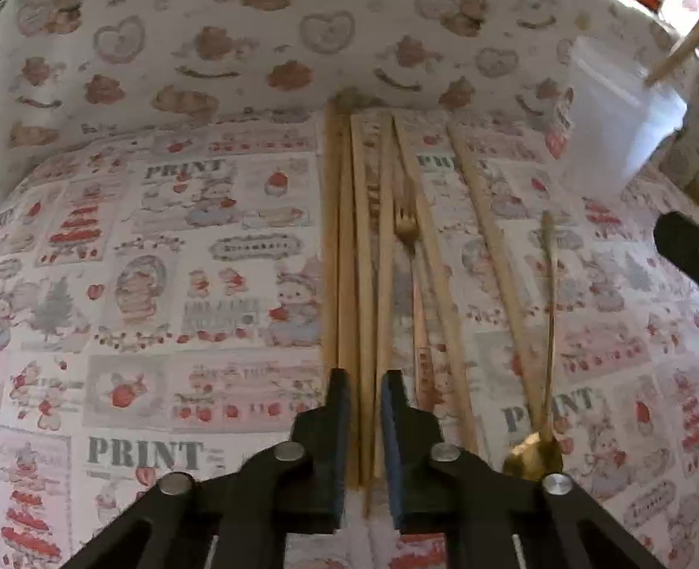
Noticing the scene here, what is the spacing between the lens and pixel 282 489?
69 millimetres

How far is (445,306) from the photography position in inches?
6.58

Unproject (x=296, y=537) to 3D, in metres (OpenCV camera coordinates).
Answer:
(-0.020, 0.090, 0.109)

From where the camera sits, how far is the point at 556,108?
8.70 inches

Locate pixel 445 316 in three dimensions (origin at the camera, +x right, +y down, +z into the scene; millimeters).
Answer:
(43, 14, 164)

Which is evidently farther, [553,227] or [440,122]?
[440,122]

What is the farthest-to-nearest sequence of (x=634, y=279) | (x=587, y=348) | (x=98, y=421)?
(x=634, y=279)
(x=587, y=348)
(x=98, y=421)

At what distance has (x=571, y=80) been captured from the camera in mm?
190

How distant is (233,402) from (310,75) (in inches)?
8.17

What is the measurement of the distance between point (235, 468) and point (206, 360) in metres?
0.046

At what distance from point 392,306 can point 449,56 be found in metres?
0.193

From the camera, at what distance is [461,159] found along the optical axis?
230 mm

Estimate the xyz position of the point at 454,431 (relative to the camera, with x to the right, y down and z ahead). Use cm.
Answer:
(4.1, 5.9, 13.6)

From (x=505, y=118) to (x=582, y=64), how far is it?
108mm

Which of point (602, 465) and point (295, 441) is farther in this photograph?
point (602, 465)

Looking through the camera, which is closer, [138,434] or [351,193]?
[138,434]

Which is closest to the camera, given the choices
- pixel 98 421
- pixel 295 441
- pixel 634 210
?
pixel 295 441

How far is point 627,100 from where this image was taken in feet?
0.512

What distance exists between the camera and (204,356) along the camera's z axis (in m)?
0.144

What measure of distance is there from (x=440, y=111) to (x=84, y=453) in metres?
0.315

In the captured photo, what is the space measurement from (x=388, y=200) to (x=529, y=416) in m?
0.131

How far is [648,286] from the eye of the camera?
190mm

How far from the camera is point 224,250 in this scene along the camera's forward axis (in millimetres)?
175
